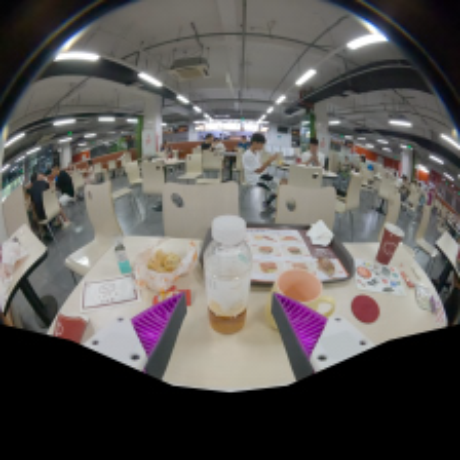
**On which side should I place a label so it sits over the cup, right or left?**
Right.

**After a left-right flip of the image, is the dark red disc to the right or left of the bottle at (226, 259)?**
Left.

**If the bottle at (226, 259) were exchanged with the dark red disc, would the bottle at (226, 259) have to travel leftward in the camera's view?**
No.

